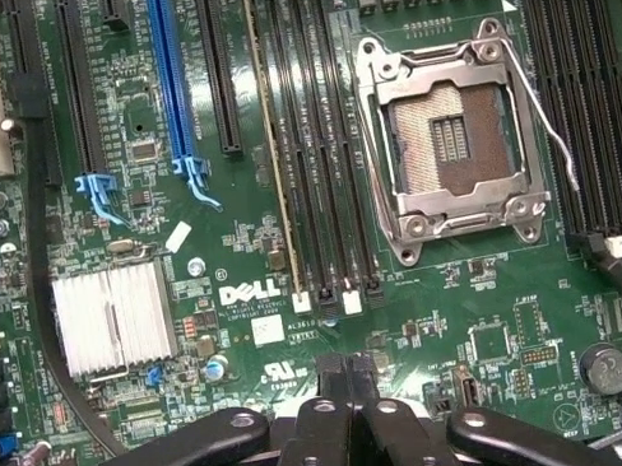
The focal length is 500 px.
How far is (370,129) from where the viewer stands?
0.221 metres

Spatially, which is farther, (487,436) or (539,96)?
(539,96)

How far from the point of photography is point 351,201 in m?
0.218

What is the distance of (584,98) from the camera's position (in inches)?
8.74

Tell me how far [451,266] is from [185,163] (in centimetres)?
12.4

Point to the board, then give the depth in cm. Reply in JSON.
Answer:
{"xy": [235, 289], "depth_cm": 22.3}

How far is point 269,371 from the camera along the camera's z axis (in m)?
0.224

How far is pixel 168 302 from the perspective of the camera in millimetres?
223

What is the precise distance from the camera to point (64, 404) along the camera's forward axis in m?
0.224

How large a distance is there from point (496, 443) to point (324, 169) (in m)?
0.147

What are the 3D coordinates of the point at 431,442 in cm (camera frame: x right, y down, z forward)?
(2.3, 4.0, 9.5)

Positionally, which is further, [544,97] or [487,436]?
[544,97]

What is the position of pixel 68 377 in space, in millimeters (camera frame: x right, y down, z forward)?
(-104, 62, 219)

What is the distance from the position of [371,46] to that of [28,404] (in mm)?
220

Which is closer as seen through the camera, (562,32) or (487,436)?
(487,436)

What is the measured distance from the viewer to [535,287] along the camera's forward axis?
22.4 cm

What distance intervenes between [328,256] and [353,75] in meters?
0.078

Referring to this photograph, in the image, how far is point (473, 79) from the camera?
217 millimetres
